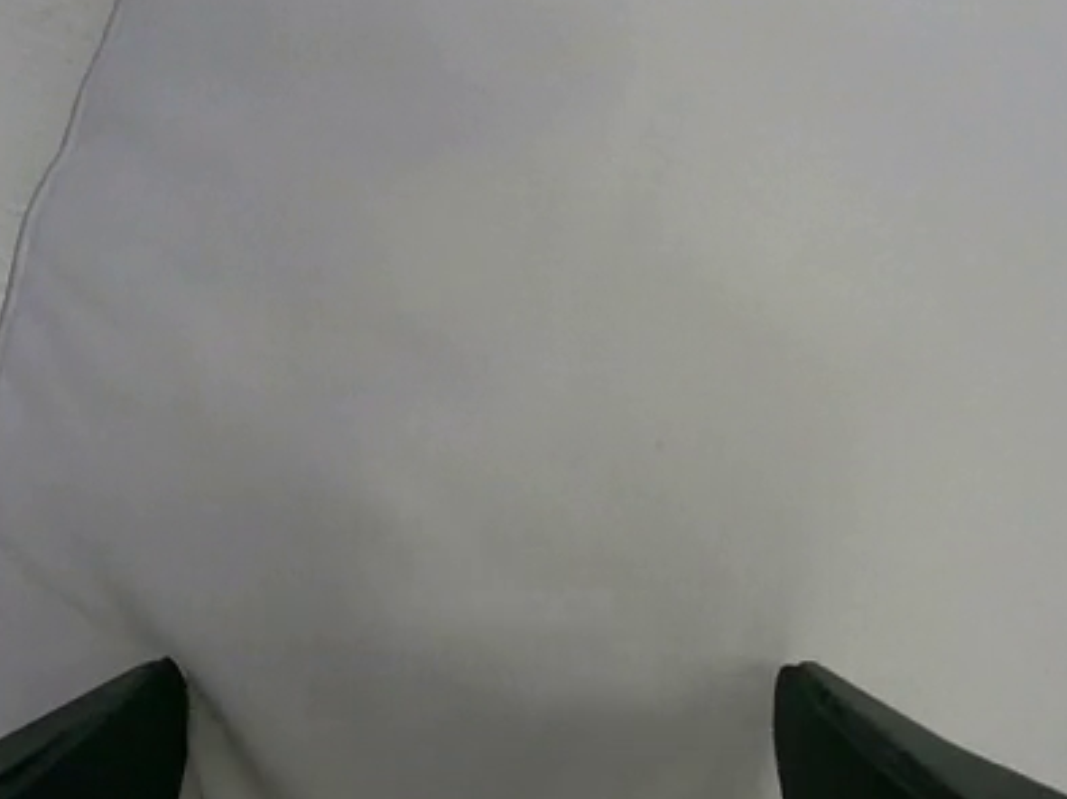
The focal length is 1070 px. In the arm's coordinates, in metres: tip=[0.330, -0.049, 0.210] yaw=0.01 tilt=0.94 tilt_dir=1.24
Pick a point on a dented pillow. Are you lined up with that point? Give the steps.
Dented pillow: pixel (607, 304)
Where the gripper would land if it went straight down: (466, 676)
Gap right in the picture ≈ 0.023 m
Gap up in the picture ≈ 0.056 m
Picture right, in the arm's axes = (cos(yaw), sin(yaw)) = (cos(0.01), sin(0.01)) = (1.000, 0.010)
Picture up, in the arm's axes = (-sin(yaw), cos(yaw)) = (-0.010, 1.000)
Move = gap right · picture right + gap up · picture up = 0.023 · (1.000, 0.010) + 0.056 · (-0.010, 1.000) = (0.022, 0.056) m
New position = tip + move = (0.330, -0.049) + (0.022, 0.056) = (0.352, 0.007) m
Distance to move = √(0.022² + 0.056²) = 0.060 m
Lined up (within 0.02 m)? 0.060 ≥ 0.02, so no
